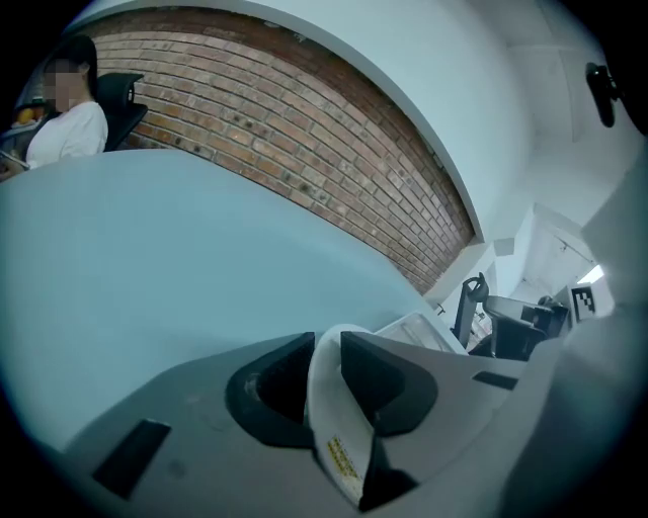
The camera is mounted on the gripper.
<question>How far is the point at [391, 256] from where the picture was taken?</question>
<answer>996mm</answer>
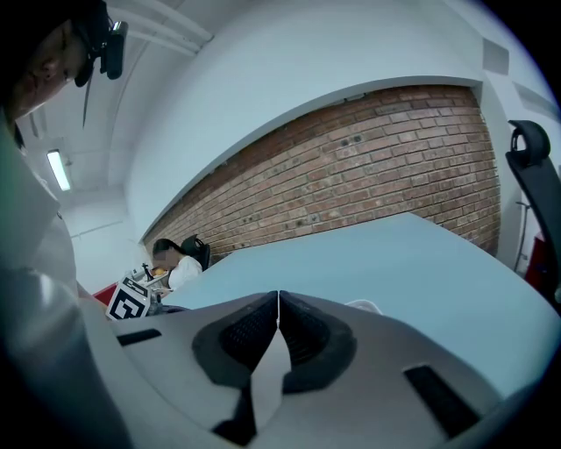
<question>How far is the point at [233, 236] from where the picture was taken?</question>
<answer>1054mm</answer>
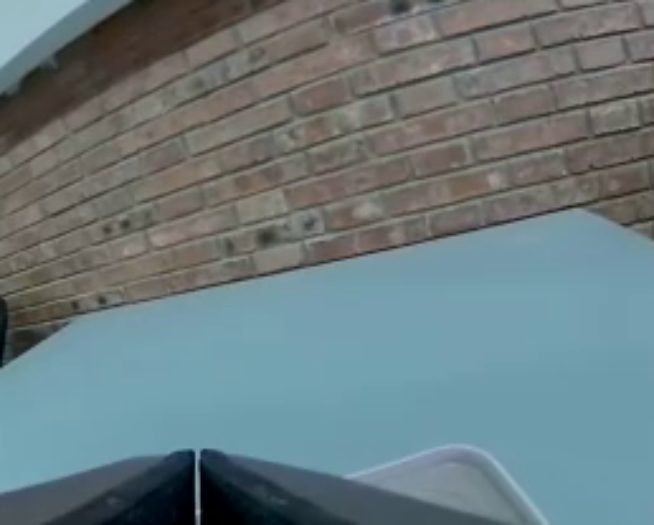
<question>How far is the point at [21, 282] from where the picture was taken?</question>
<answer>923mm</answer>
